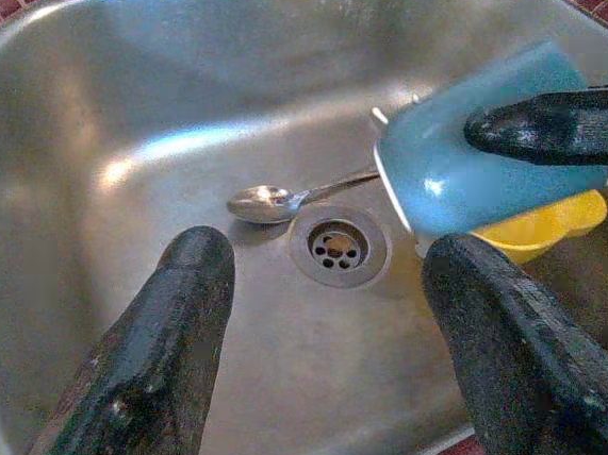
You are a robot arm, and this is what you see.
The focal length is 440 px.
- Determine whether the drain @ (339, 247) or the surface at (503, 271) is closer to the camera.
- Looks like the surface at (503, 271).
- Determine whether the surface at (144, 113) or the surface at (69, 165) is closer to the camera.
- Looks like the surface at (69, 165).
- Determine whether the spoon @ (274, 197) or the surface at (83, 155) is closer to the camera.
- Looks like the surface at (83, 155).
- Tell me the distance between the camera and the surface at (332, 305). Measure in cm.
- The surface at (332, 305) sits about 33.1 cm away.
